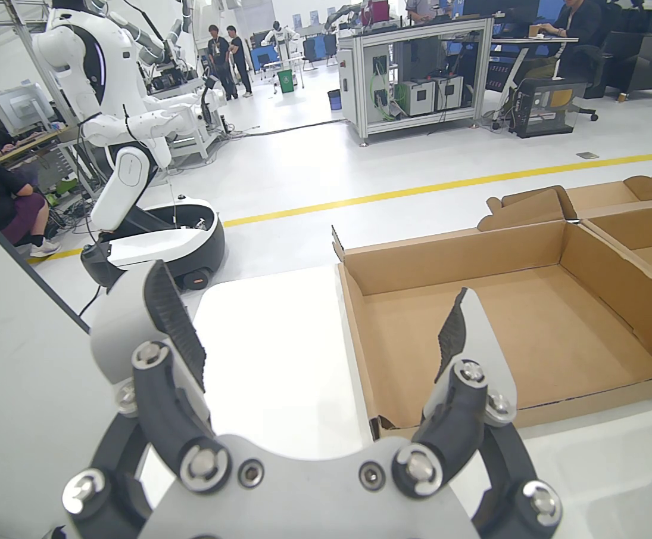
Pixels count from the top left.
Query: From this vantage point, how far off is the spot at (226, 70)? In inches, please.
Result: approximately 211.6 in
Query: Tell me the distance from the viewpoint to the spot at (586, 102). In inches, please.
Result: approximately 122.8 in
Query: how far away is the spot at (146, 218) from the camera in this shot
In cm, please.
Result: approximately 150.9 cm
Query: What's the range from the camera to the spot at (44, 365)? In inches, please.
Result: approximately 16.4 in
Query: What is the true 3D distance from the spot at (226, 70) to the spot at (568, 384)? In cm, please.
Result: approximately 682.2 cm
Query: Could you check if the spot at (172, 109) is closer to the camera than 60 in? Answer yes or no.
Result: yes
